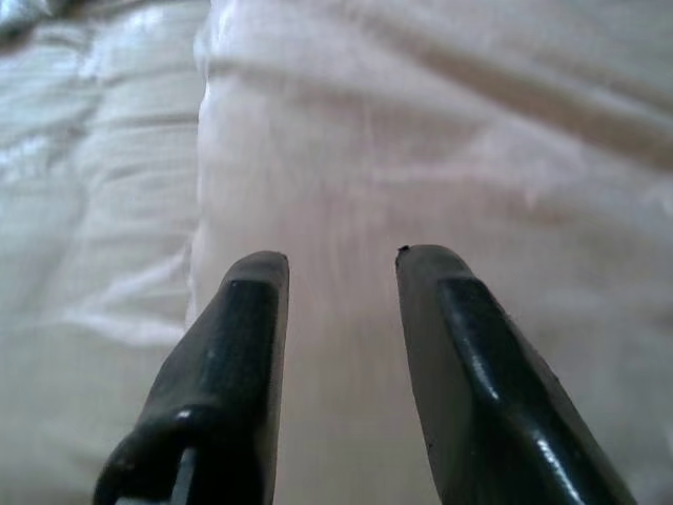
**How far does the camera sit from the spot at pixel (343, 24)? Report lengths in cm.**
About 25.2 centimeters.

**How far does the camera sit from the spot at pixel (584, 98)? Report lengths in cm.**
About 20.9 centimeters.

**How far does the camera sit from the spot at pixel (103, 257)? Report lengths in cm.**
About 29.4 centimeters.

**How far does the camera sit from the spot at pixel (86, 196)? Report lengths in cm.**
About 33.2 centimeters.

